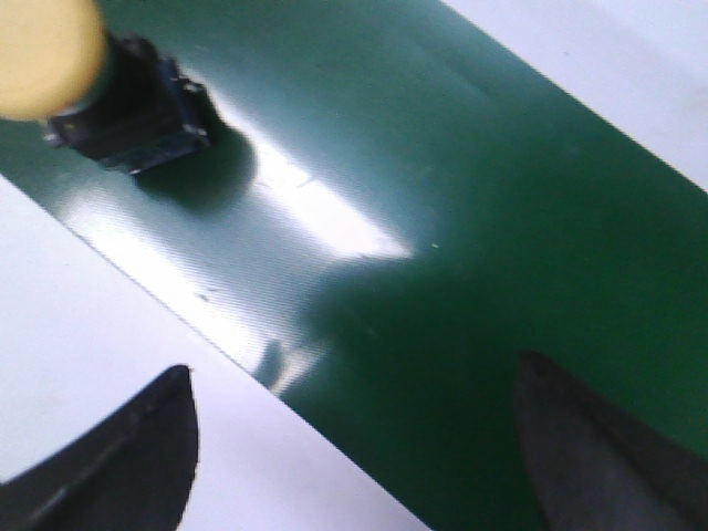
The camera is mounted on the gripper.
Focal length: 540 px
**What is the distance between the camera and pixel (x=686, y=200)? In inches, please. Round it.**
About 7 in

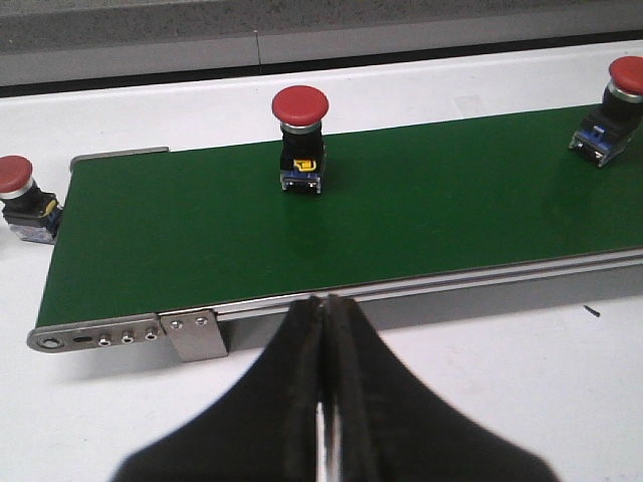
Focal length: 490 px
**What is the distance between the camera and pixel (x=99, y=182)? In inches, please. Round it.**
About 15 in

